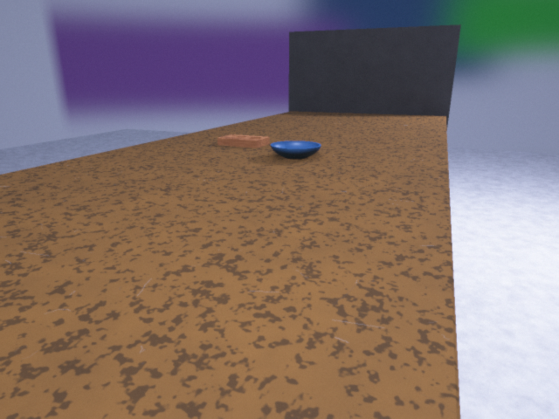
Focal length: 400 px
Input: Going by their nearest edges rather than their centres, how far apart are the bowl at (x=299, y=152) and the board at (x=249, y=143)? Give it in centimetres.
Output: 8.2
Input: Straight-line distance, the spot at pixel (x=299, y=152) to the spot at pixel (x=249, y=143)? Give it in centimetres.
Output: 18.7
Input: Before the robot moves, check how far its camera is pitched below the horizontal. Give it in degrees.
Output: 18
